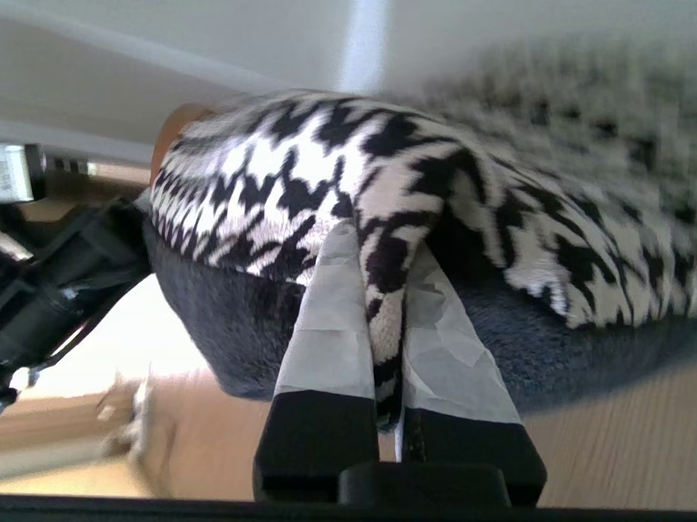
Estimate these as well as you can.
**Compute the depth of the surface at <600, 414> in camera coordinates. I need it in cm. Reply in plain English.**
47.8 centimeters.

**Which object lies further away from the lens, the surface at <11, 124> or the surface at <39, 458>? Reply in plain English.**
The surface at <39, 458> is farther.

**How far does the surface at <271, 40> lie from the point of view of this shot, in cm? Reply in plain English.**
55.9 centimeters from the camera.

**What depth does the camera see the surface at <25, 433> at, in cm? Reply in plain English.**
The surface at <25, 433> sits about 146.4 centimeters away.

**Which one's nearer, the surface at <575, 461> or the surface at <15, 454>? Reply in plain English.**
The closer one is the surface at <575, 461>.

**Estimate the true distance between the surface at <39, 458> and the surface at <11, 124>. I need it in cm. Reply in plain English.**
Somewhere around 149.4 centimeters.

